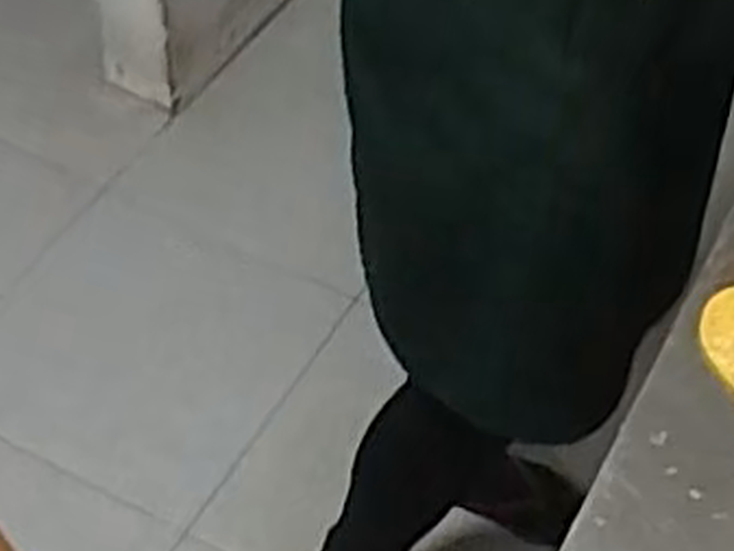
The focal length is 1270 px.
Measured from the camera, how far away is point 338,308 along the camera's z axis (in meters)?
1.688

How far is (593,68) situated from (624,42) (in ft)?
0.081

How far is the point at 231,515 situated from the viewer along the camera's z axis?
151.3cm

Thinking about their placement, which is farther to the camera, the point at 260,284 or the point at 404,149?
the point at 260,284

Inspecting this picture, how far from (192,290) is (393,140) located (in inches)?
36.62

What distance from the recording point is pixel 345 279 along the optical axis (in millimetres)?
1720

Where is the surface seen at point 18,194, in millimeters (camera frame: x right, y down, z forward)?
(-479, -110, 1810)

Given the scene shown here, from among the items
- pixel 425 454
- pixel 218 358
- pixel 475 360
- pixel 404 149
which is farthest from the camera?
pixel 218 358

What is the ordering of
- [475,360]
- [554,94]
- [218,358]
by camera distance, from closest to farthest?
1. [554,94]
2. [475,360]
3. [218,358]

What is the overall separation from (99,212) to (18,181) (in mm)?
119

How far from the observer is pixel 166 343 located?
1724 mm

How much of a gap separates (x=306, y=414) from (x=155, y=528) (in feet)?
0.805

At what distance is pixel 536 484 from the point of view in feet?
4.512

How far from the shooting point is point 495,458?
1.373m

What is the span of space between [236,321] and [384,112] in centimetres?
91.3

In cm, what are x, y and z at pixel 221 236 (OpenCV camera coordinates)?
(-20.1, -5.4, 179.5)

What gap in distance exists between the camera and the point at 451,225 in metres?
0.905

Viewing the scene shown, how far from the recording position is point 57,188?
5.918ft

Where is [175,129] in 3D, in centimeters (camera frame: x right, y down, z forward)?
(-27.6, -21.0, 188.0)

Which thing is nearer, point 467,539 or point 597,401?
point 597,401

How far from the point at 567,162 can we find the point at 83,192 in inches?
43.86

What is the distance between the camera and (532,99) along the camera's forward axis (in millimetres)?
788

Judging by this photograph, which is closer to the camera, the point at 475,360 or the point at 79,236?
the point at 475,360
